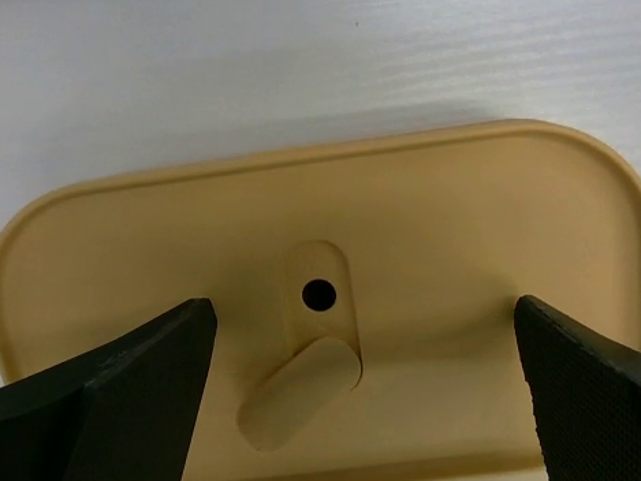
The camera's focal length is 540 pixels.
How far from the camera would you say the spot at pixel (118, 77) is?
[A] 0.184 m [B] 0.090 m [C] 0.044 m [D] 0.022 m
A

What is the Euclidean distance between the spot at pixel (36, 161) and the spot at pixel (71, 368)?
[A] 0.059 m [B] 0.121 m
B

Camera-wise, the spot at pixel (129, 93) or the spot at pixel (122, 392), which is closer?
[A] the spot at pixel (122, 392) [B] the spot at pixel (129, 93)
A

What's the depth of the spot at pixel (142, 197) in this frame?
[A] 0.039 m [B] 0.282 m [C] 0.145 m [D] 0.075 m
C

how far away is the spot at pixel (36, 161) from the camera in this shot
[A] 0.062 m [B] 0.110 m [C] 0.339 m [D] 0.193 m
D

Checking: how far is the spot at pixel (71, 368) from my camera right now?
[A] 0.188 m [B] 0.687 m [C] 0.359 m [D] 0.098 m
D

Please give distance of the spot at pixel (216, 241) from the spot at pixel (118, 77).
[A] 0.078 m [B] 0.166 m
A

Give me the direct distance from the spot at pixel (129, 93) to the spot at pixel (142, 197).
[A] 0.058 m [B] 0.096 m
A

